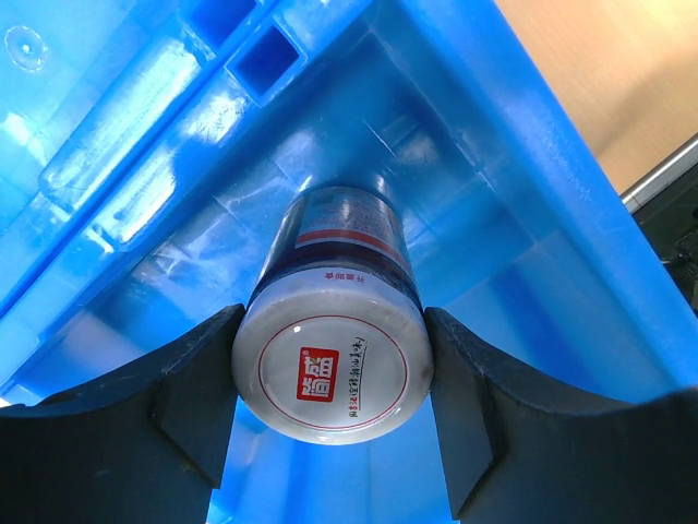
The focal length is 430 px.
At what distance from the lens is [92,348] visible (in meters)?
0.224

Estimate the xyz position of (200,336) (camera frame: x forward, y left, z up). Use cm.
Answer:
(11.4, 4.1, -1.8)

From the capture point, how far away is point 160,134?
85 millimetres

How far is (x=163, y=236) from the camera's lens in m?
0.213

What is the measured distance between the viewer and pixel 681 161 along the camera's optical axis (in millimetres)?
192

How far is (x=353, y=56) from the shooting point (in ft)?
0.576

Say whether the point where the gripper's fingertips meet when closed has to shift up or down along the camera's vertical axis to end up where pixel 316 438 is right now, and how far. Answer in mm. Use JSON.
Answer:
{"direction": "down", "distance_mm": 33}

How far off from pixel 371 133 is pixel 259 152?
0.170 feet

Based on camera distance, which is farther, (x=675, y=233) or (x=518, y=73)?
(x=675, y=233)

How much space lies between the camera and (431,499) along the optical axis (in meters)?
0.150

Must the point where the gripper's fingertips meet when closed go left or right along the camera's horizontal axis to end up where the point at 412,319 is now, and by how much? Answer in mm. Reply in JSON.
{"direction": "right", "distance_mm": 22}

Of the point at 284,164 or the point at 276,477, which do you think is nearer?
the point at 284,164

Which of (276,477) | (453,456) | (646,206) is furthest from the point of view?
(276,477)

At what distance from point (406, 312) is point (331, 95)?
11.4cm

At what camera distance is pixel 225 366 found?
12.4cm

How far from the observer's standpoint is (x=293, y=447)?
231 mm

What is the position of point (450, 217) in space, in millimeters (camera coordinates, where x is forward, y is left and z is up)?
(208, -48, 25)

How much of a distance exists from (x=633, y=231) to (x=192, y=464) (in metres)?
0.114

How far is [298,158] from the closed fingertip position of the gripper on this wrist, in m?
0.083

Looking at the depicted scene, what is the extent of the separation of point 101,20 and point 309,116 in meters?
0.091

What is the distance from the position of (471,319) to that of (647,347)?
3.77 inches

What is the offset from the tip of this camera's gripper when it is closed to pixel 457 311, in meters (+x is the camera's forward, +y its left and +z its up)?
(0.067, -0.059, -0.006)

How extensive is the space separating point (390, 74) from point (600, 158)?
0.105 m

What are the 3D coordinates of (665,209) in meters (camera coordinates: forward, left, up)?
(0.202, -0.151, 0.028)

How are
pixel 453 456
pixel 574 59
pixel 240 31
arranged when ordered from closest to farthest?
1. pixel 240 31
2. pixel 453 456
3. pixel 574 59

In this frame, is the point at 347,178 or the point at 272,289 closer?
the point at 272,289

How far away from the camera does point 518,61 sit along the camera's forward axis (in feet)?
0.260
